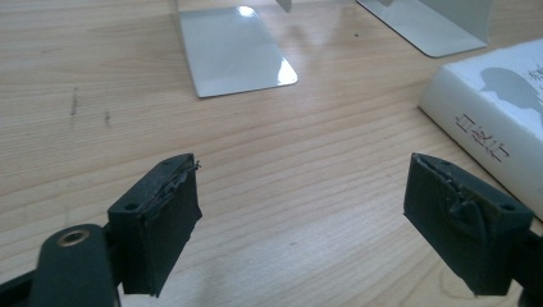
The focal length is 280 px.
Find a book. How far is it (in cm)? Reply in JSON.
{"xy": [493, 122], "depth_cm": 17.4}
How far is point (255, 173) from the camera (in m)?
0.172
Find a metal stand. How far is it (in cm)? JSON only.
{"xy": [233, 53], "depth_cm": 24.5}
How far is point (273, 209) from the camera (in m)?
0.159
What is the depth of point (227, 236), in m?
0.147
